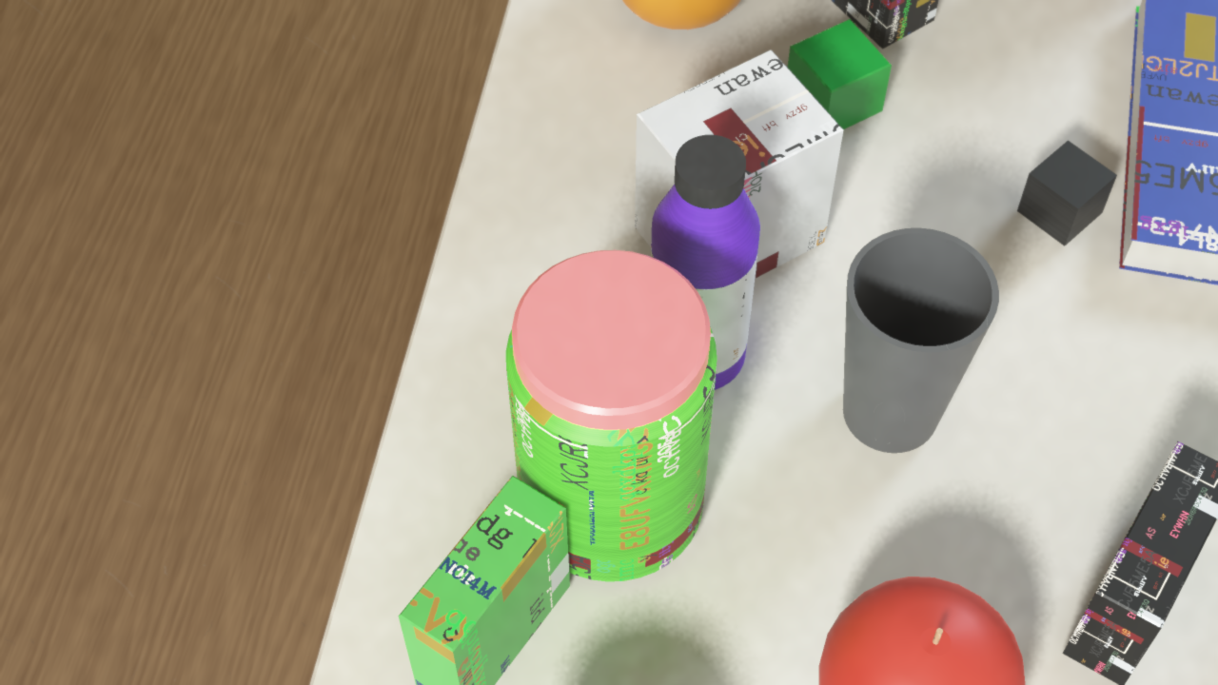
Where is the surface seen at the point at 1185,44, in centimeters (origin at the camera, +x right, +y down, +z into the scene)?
(31.0, -16.0, 92.4)

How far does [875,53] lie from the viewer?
2.965ft

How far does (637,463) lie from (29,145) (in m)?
1.37

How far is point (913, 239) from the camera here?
761mm

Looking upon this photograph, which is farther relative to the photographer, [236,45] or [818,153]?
[236,45]

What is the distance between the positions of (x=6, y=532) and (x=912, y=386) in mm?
1120

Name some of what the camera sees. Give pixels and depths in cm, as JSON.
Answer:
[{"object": "box", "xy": [1149, 567], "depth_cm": 71.2}]

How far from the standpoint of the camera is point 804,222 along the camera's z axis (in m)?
0.85

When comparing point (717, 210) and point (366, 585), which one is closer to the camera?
point (717, 210)

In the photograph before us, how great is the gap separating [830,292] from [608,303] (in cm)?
21.5

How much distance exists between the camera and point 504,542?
705 millimetres

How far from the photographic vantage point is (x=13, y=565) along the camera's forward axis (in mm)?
1596

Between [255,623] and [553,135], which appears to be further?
[255,623]

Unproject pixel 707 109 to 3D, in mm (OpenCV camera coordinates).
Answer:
(47, -110, 815)

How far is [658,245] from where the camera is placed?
756 mm

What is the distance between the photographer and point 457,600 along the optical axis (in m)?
0.69

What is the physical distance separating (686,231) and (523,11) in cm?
28.3

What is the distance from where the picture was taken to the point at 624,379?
66.5cm
